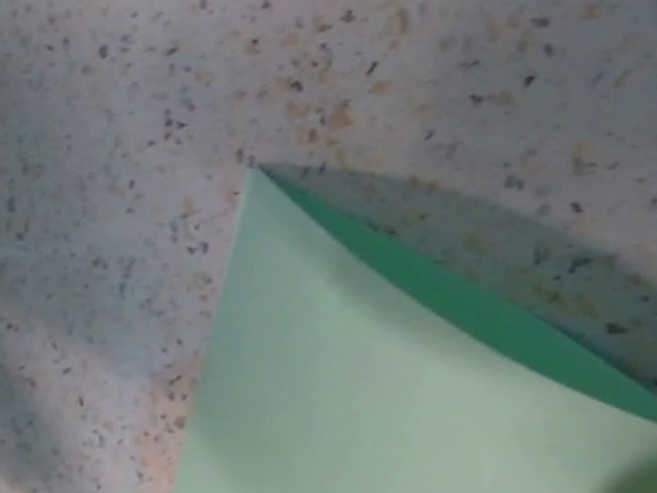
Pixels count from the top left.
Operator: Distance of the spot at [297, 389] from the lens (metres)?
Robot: approx. 0.135 meters
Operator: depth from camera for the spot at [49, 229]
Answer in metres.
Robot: approx. 0.190 meters
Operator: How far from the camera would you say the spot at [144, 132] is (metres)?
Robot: approx. 0.160 meters
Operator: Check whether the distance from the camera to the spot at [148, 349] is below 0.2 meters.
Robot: yes
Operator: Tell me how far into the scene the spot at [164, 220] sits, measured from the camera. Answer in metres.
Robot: approx. 0.160 meters
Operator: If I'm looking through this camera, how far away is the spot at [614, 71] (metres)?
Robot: approx. 0.099 meters
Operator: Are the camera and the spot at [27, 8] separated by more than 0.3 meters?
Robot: no
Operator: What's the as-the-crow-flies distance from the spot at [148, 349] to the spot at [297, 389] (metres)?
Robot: approx. 0.052 meters
